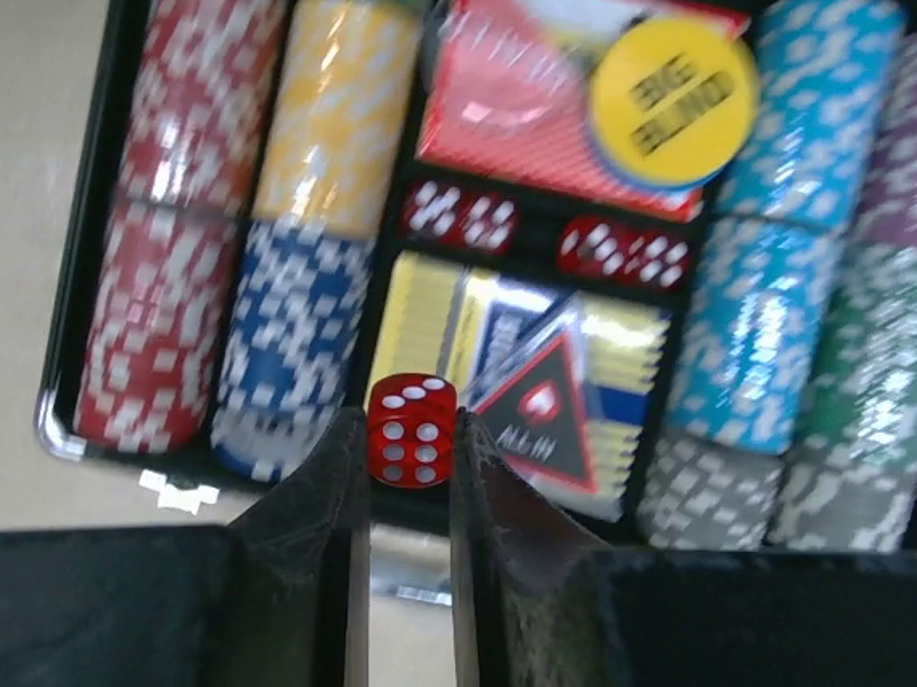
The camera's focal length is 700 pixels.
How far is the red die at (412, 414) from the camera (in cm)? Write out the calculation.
Actual size: about 2.4 cm
Endpoints: (412, 374), (412, 488)
Size in the image = 488 - 374 = 114 px
Distance from the camera = focal length * actual size / size in the image = 700 * 2.4 / 114 = 14.7 cm
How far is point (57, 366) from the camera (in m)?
0.222
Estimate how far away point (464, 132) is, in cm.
22.1
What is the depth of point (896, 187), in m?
0.213
